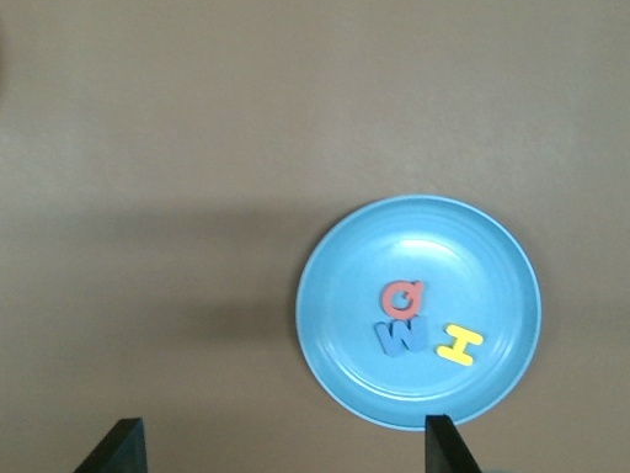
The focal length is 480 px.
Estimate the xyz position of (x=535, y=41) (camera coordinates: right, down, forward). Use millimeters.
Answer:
(178, -157, 384)

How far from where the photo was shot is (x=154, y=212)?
422 millimetres

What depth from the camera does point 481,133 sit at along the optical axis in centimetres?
39.4

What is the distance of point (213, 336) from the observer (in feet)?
1.402

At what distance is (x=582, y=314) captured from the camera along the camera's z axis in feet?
1.311

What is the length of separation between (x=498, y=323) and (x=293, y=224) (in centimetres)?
19.3

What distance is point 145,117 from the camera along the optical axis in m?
0.415

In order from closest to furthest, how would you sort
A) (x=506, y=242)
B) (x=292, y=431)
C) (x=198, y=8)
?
(x=506, y=242) < (x=198, y=8) < (x=292, y=431)

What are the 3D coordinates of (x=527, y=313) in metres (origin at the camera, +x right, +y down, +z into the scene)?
(0.173, 0.063, 0.384)

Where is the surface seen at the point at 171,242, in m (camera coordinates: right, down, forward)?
(-0.127, 0.005, 0.423)

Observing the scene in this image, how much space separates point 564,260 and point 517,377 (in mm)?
106

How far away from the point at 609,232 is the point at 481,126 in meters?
0.139

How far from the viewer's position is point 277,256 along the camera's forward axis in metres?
0.417

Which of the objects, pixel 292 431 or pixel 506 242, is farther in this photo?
pixel 292 431

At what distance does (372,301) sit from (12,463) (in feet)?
1.263

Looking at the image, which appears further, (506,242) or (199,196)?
(199,196)

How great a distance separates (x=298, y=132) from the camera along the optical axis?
0.406 meters

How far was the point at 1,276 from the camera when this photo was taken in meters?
0.438

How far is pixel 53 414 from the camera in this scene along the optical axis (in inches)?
17.60

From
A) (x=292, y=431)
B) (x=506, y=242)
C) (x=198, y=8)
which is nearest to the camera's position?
(x=506, y=242)

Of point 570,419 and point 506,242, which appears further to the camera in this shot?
point 570,419

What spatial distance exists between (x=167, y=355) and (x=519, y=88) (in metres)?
0.382

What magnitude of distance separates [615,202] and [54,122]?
48.5cm
